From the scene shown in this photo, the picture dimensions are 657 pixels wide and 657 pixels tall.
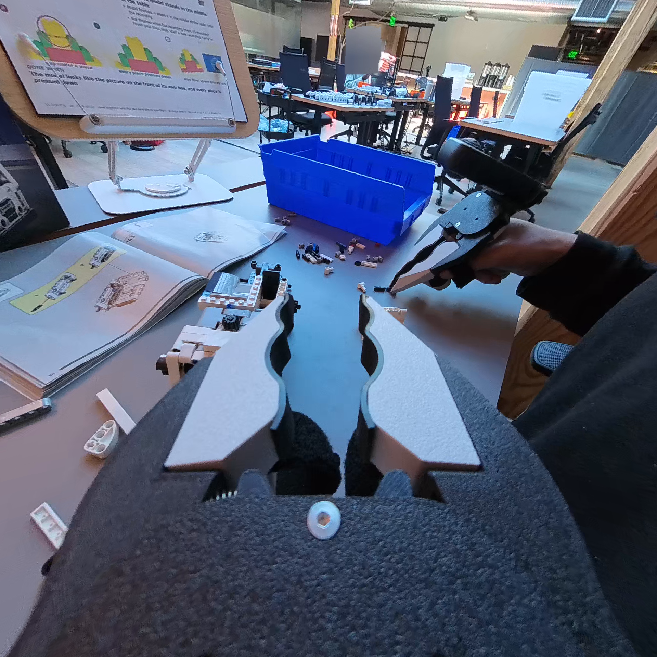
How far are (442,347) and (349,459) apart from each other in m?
0.180

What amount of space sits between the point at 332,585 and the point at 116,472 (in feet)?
0.169

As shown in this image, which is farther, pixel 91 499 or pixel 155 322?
pixel 155 322

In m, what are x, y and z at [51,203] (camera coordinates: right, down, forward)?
(-0.384, -0.173, 0.382)

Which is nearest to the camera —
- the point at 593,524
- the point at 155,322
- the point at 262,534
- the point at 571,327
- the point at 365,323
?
the point at 262,534

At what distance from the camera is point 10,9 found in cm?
30.8

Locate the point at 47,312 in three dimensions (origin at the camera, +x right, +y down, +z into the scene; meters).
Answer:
(-0.287, -0.016, 0.281)

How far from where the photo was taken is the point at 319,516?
5.2 centimetres

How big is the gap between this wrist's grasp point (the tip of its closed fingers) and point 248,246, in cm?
32.0

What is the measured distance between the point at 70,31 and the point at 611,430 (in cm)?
67.3

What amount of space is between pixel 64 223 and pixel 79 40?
0.229 meters

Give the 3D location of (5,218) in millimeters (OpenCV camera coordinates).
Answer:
(-400, -136, 342)

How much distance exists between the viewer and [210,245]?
16.00 inches

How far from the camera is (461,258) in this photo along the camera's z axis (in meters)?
0.316

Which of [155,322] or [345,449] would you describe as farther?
[155,322]

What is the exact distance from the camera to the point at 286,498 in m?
0.053

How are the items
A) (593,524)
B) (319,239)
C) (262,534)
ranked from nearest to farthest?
(262,534)
(593,524)
(319,239)

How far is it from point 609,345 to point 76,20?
67.4cm

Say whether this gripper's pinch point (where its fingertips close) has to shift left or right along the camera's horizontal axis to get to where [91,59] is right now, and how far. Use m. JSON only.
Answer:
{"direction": "left", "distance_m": 0.305}

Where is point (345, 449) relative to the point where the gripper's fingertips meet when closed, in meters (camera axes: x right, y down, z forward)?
(0.013, 0.112, 0.070)

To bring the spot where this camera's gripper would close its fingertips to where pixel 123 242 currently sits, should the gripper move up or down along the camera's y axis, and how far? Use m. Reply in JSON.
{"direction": "up", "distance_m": 0.105}

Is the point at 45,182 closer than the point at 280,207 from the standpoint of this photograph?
Yes

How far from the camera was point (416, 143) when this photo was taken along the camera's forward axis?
4.914 m

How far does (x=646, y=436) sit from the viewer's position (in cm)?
15.0

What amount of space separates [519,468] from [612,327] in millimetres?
241

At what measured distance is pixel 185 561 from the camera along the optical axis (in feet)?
0.146

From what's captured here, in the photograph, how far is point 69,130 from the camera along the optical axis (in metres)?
0.351
